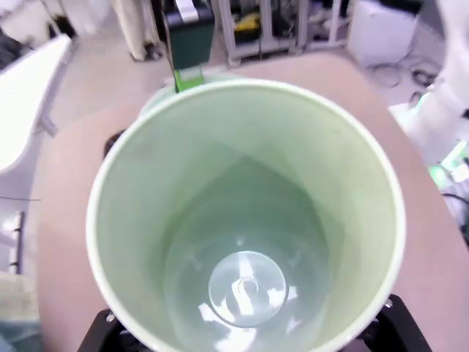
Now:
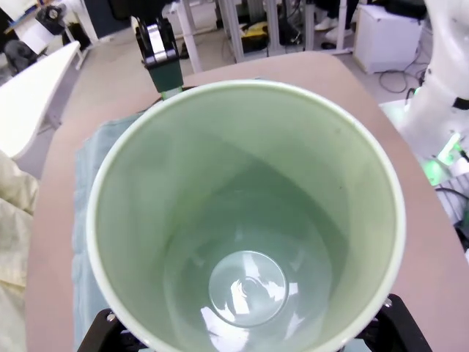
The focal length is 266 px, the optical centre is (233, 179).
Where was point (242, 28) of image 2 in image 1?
[235, 20]
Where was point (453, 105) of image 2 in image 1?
[463, 116]
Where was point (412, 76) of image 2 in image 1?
[405, 69]
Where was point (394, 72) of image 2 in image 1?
[388, 65]
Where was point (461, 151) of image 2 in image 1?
[464, 158]
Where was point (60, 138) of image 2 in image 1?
[58, 147]
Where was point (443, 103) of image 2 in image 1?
[453, 112]
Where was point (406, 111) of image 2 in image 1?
[413, 116]
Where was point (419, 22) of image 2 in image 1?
[414, 17]
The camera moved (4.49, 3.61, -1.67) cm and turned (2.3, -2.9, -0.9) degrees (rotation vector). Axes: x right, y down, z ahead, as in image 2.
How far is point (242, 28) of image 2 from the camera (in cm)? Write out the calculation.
Match in image 1: (235, 20)
Lens distortion: too large to triangulate
Depth ≈ 182.5 cm
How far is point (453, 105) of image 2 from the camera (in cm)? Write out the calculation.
Match in image 1: (463, 116)
Lens distortion: too large to triangulate
Depth ≈ 34.9 cm
